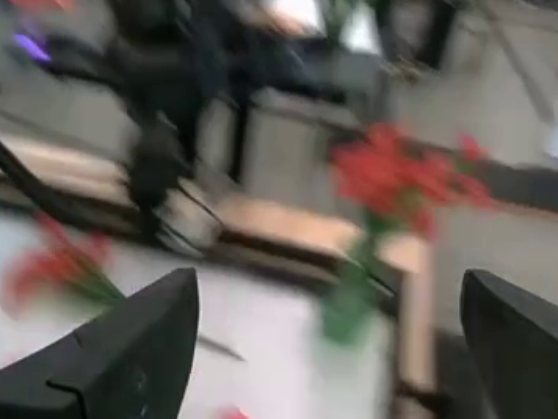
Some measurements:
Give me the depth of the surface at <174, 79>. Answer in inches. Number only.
21
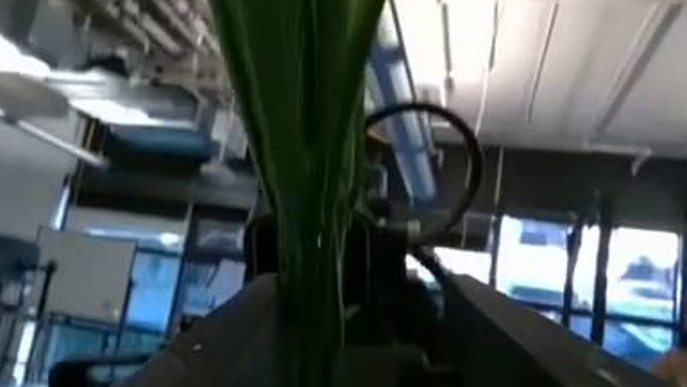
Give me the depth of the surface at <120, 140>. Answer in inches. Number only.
203
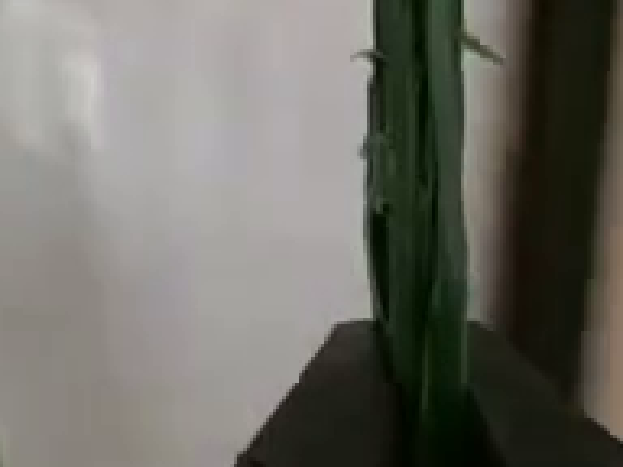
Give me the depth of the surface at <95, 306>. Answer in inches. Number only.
9
